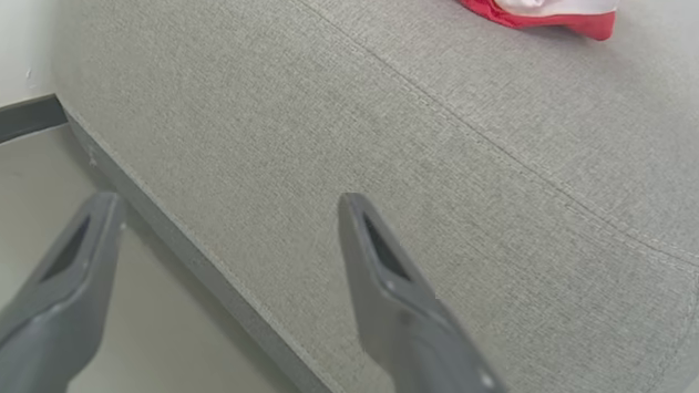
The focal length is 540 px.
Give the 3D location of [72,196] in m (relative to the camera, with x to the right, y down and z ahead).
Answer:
(-0.310, 0.000, 0.560)

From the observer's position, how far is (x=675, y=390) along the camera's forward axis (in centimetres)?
34.0

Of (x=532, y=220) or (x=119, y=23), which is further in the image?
(x=119, y=23)

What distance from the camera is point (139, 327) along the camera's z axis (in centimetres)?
49.9

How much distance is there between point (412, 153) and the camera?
0.335m

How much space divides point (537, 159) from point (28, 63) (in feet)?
1.699

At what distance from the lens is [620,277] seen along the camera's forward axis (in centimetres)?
31.8

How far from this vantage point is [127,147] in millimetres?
453

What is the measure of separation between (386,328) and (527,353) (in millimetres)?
258

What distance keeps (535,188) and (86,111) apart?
384 mm

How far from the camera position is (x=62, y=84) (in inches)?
18.81

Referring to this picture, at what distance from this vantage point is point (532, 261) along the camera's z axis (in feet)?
1.060

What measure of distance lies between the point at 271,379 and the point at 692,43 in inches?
18.97

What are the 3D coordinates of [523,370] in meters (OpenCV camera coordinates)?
(0.098, 0.100, 0.336)

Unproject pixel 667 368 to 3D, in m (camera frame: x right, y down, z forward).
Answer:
(0.169, 0.093, 0.328)

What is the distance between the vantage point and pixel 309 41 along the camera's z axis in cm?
35.0

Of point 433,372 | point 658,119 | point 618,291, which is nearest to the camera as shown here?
point 433,372

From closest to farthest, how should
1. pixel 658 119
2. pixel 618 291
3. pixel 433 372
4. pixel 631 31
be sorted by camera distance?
pixel 433 372, pixel 618 291, pixel 658 119, pixel 631 31

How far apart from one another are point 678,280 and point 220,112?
0.292 meters

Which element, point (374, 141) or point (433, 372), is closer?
point (433, 372)

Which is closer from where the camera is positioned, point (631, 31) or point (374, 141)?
point (374, 141)

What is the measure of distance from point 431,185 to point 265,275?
0.505 ft

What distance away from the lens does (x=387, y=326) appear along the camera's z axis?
10.2cm
